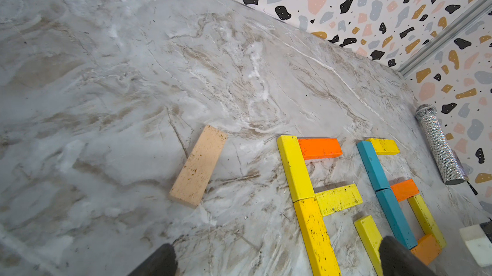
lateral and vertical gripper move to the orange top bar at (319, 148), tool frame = right: 7.9 cm; down: 6.5 cm
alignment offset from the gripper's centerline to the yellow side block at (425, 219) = right: 28.5 cm; down: 19.6 cm
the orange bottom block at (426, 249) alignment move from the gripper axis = right: 25.8 cm; down: 20.7 cm
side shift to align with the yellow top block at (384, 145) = right: 23.9 cm
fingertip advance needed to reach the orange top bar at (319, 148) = 21.3 cm
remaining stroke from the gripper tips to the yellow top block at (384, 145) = 29.9 cm
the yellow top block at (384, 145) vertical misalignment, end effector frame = down: 10.6 cm
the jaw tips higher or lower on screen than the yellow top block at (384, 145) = lower
